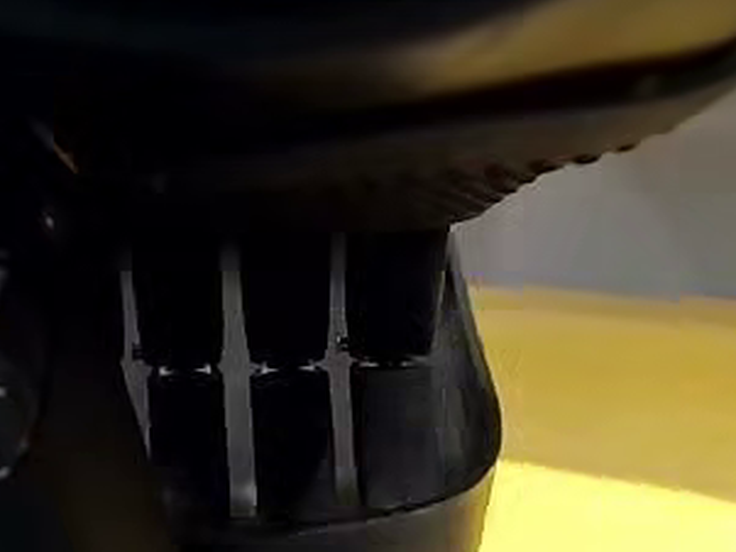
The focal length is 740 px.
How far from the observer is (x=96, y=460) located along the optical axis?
62 mm

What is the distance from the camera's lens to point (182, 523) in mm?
83

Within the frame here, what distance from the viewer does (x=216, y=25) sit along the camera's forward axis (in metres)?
0.052

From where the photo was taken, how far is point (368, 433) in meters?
0.093

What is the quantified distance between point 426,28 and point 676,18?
1.8 cm

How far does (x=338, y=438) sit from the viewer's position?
0.302 feet

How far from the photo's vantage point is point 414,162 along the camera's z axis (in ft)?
0.220

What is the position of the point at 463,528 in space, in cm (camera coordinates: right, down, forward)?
(1.3, 3.4, 10.1)

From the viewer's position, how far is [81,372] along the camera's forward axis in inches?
2.45

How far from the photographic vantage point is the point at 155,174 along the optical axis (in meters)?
0.063

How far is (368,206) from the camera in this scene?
74 millimetres

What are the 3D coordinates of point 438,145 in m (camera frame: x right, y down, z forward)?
(0.005, -0.010, 0.065)

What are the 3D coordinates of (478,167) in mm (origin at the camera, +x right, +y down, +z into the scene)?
(9, -9, 70)
